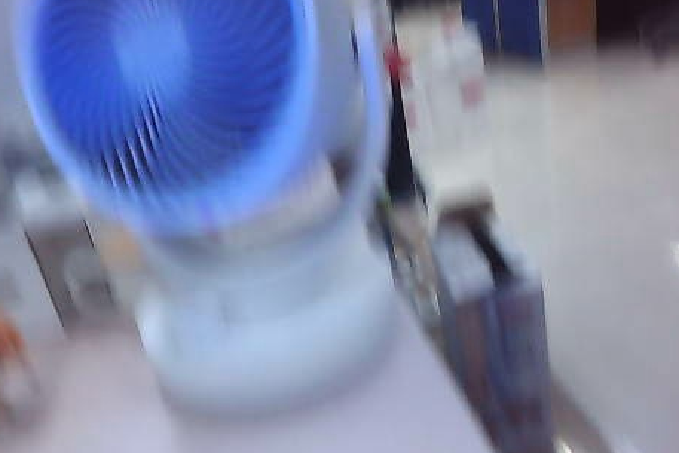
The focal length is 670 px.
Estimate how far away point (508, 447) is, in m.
1.416
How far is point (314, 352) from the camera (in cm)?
45.5
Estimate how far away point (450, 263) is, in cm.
138.0
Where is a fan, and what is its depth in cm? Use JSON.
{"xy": [204, 76], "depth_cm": 40.0}
